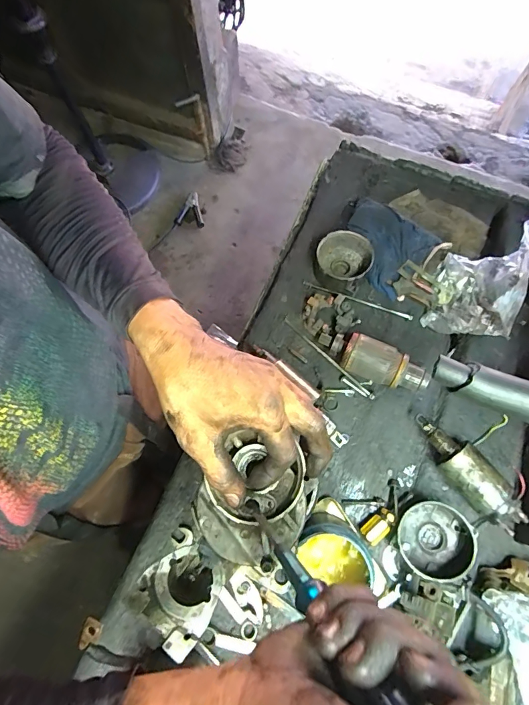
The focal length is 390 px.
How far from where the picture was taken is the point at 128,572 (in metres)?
0.474

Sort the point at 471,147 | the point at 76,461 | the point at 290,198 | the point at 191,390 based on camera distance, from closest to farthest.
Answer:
the point at 191,390 → the point at 76,461 → the point at 290,198 → the point at 471,147

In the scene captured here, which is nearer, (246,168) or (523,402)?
(523,402)

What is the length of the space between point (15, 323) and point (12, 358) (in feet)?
0.080

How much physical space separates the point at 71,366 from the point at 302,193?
1.502 m

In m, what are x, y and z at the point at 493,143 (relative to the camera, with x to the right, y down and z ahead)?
(1.161, -1.062, 1.999)

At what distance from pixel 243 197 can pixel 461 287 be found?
1.262m

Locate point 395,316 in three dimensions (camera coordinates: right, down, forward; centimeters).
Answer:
(19.1, -5.2, 57.5)

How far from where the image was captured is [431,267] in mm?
576

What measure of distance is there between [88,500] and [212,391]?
1.150 ft

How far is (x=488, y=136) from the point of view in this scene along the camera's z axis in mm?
2026

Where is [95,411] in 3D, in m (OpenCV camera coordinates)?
(-0.165, 0.057, 0.385)

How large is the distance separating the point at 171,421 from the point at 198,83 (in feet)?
4.844

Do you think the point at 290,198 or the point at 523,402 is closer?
the point at 523,402

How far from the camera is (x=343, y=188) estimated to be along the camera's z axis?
2.139ft

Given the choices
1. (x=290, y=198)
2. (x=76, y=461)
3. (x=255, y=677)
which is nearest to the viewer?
(x=255, y=677)

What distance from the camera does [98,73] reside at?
1.613 metres

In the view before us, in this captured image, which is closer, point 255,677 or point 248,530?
point 255,677

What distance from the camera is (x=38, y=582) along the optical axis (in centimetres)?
129.3

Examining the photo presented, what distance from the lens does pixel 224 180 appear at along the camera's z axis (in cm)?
166.4

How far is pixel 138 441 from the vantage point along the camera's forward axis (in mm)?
533

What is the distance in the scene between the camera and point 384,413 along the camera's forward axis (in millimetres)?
533

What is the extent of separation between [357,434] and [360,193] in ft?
1.271
